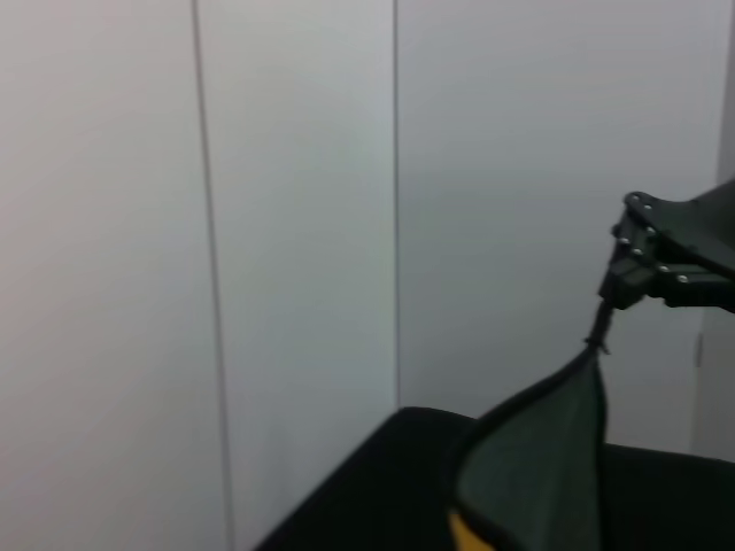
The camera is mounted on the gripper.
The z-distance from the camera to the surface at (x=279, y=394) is 75 centimeters.
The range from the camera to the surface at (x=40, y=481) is 50 centimeters.
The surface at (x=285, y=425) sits 76 centimeters from the camera.
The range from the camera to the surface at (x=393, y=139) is 94 centimeters.
